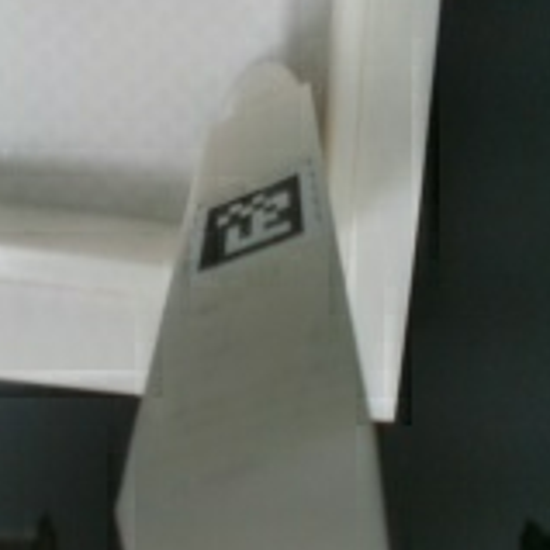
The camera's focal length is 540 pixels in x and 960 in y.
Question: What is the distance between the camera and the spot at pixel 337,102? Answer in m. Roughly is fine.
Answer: 0.18 metres.

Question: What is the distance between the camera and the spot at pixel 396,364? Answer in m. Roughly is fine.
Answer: 0.19 metres.

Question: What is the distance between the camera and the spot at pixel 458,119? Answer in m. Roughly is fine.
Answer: 0.20 metres.

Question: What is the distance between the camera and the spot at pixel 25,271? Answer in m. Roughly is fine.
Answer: 0.18 metres.

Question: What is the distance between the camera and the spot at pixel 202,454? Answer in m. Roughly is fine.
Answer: 0.07 metres.

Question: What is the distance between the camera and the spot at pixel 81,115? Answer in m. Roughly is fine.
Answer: 0.20 metres.

